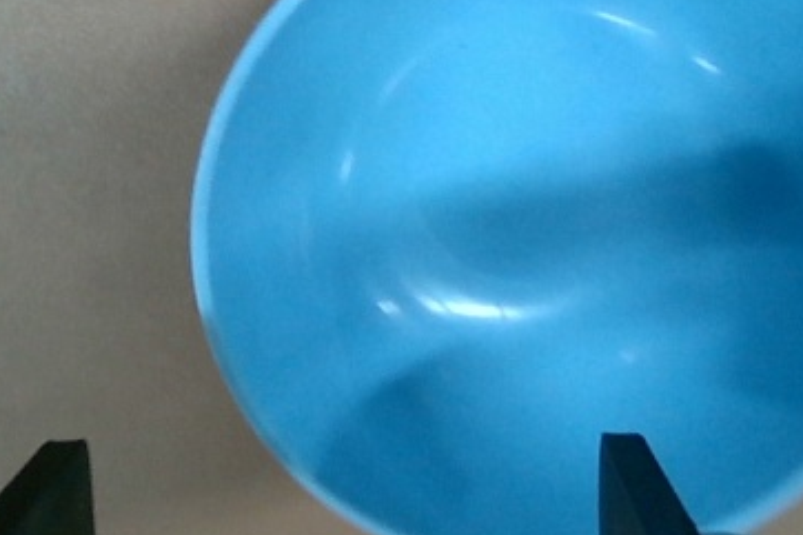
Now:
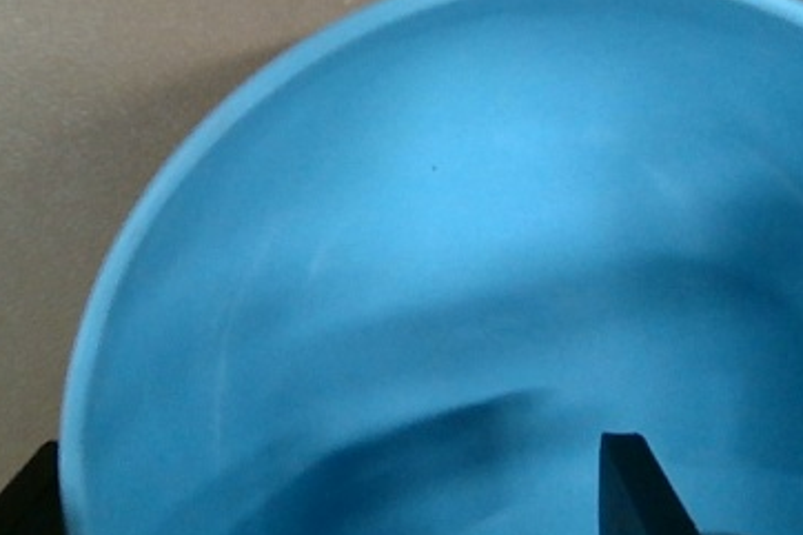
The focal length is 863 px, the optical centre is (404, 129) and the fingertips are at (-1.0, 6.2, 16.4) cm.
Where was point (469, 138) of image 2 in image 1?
[490, 19]
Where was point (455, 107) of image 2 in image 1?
out of view
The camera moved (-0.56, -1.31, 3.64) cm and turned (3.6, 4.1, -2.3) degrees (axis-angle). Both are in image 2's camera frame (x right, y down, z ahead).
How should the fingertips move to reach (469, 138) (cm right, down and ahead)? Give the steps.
Same point in image 1: (490, 19)
Lens distortion: small
Without the rotation = (490, 19) rotated by (-3.6, -4.1, 2.3) degrees = (431, 76)
Shift in y = 76 - 138 = -62 px
Pixels from centre = 76 - 129 = -53 px
Depth = (focal length × move down - pixels from centre × move ahead) / shift = (863 × (-1.31) - (-53) × 3.64) / (-62) = (-1130.53 - (-192.92)) / (-62) = -937.61 / (-62) = 15.1 cm
Right of the camera = (x - centre x) × depth / focal length = (469 - 404) × 15.1 / 863 = 1.1 cm
Down from the camera = (y - centre y) × depth / focal length = (138 - 129) × 15.1 / 863 = 0.2 cm
From the fingertips = (right, down, depth) - fingertips = (1.1, 0.2, 15.1) - (-1.0, 6.2, 16.4) = (2.1, -6.0, -1.3) cm
Between the fingers? no
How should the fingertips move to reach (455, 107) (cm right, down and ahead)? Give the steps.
Same point in image 1: out of view, so can't triangulate
Depth by eye ≈ 14.6 cm
Right of the camera = (x - centre x) × depth / focal length = (455 - 404) × 14.6 / 863 = 0.9 cm
Down from the camera = (y - centre y) × depth / focal length = (107 - 129) × 14.6 / 863 = -0.4 cm
From the fingertips = (right, down, depth) - fingertips = (0.9, -0.4, 14.6) - (-1.0, 6.2, 16.4) = (1.9, -6.6, -1.8) cm
Between the fingers? no
